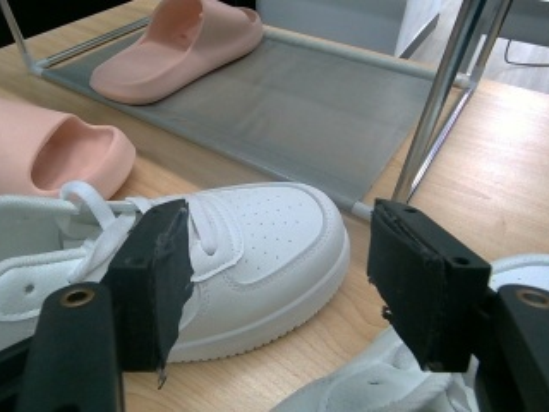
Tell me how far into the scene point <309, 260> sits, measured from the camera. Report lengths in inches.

approx. 8.3 inches

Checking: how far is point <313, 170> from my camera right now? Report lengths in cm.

approx. 33.3 centimetres

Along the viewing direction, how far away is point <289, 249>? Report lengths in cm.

approx. 20.5 centimetres

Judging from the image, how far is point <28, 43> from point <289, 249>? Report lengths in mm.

approx. 558 millimetres

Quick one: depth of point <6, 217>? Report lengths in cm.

approx. 16.7 centimetres

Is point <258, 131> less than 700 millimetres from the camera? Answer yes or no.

yes

